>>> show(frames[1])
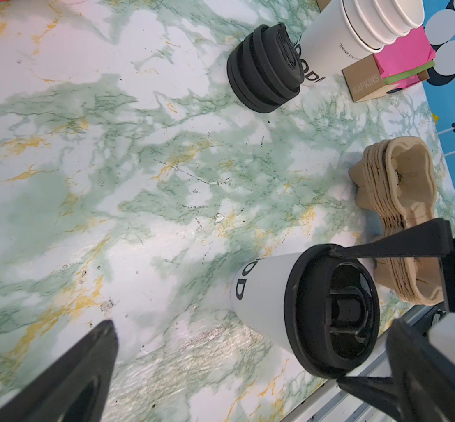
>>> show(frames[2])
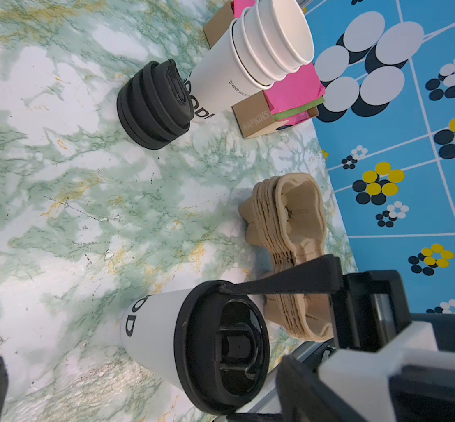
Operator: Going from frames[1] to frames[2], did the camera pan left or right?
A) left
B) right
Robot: B
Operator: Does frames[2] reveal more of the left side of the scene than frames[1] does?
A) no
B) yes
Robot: A
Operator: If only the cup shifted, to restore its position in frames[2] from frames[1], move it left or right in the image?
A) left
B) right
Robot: A
